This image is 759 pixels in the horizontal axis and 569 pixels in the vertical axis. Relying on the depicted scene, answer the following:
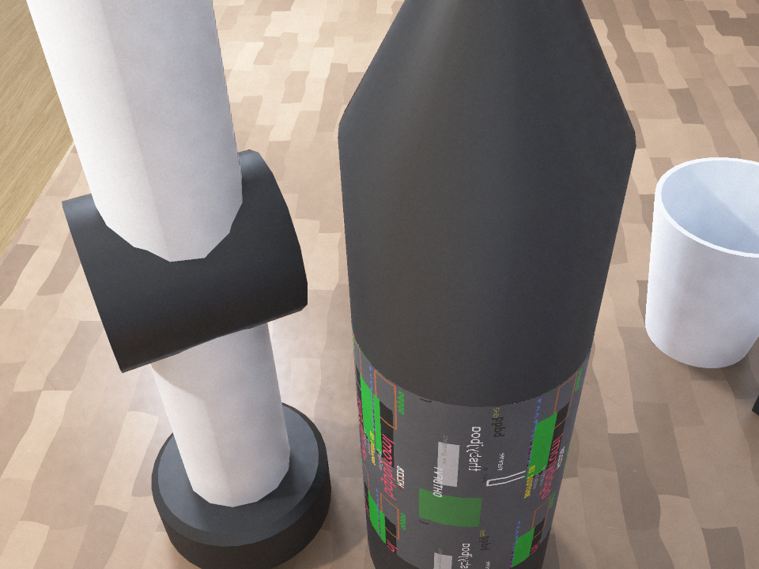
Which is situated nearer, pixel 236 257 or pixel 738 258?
pixel 236 257

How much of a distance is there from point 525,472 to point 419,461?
39mm

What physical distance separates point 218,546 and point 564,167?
0.247 meters

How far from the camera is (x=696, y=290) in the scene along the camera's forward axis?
0.426 meters

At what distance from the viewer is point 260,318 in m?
0.294

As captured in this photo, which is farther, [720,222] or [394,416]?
[720,222]

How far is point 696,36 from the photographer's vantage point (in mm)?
783

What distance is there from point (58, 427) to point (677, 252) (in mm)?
356

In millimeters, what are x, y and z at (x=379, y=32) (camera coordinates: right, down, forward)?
(0, -258, 811)

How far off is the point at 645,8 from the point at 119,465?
2.296 feet

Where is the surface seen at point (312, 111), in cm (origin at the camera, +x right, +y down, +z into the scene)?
(-5.9, -15.3, 69.9)

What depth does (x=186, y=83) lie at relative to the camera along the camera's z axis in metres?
0.229

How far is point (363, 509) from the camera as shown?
16.02 inches

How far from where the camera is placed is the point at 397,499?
12.38 inches

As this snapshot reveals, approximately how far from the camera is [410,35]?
20.6 centimetres

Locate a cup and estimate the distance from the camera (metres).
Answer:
[699,273], 0.417 metres

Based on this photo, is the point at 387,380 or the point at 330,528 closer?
the point at 387,380

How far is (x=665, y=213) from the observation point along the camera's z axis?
1.384 feet
